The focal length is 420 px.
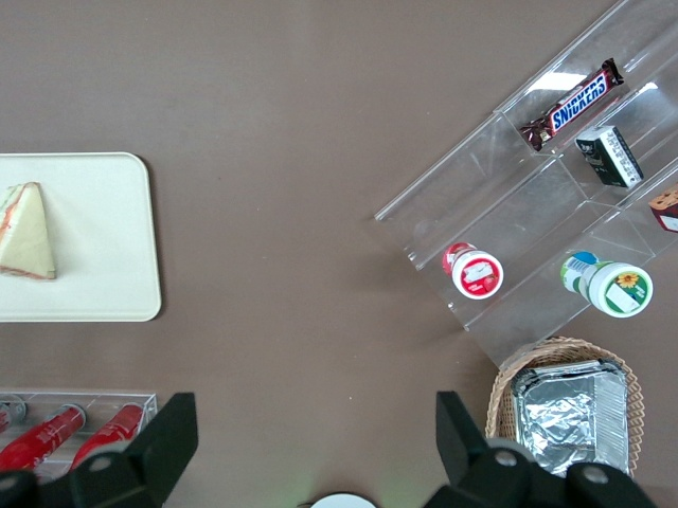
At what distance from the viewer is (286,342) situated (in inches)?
26.00

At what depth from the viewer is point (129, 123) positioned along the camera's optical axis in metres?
0.598

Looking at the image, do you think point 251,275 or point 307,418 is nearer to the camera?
point 251,275

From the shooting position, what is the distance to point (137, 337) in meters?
0.668

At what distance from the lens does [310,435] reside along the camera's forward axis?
695 millimetres

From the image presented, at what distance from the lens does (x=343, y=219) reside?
615 mm

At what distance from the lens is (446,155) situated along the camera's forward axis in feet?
1.930

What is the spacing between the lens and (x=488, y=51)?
560 millimetres

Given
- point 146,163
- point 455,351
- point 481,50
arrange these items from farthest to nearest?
point 455,351 → point 146,163 → point 481,50

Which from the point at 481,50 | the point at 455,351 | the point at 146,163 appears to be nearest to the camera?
the point at 481,50

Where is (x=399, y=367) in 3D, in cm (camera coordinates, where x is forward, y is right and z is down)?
(66.1, 8.6, 18.4)

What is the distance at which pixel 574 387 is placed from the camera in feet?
1.863

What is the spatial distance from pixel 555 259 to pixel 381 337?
0.895 ft

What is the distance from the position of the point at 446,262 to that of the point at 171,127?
0.425 meters

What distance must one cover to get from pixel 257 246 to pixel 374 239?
0.174m

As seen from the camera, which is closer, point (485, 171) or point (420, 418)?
point (485, 171)

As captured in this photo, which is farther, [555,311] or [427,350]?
[427,350]

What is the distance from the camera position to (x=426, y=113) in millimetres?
580

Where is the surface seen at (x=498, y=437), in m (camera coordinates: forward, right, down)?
(0.617, 0.223, 0.273)

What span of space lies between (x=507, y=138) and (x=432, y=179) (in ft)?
0.375

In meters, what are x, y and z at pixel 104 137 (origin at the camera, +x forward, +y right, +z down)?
(0.603, -0.343, -0.162)

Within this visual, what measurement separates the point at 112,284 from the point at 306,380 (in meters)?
0.334

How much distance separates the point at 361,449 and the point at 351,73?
0.583 metres
